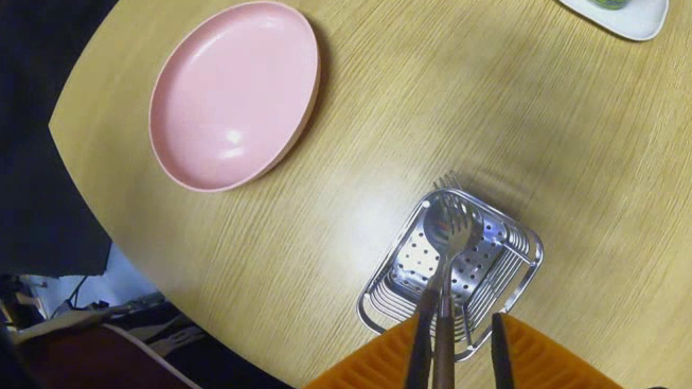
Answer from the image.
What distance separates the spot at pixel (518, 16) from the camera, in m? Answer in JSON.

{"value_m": 0.248}

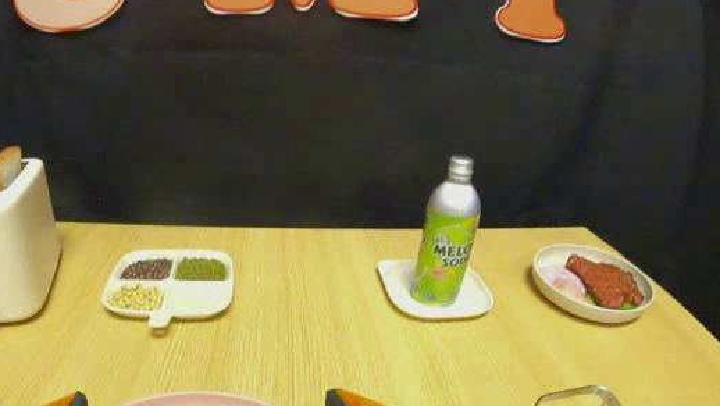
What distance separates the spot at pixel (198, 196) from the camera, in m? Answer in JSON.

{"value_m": 0.752}

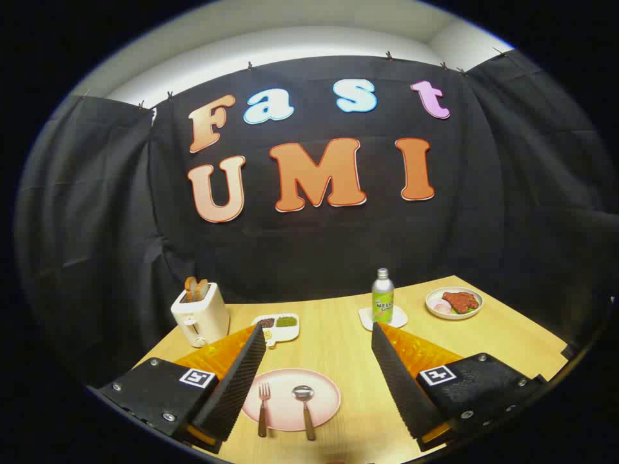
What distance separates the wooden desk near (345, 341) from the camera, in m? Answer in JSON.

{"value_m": 0.478}

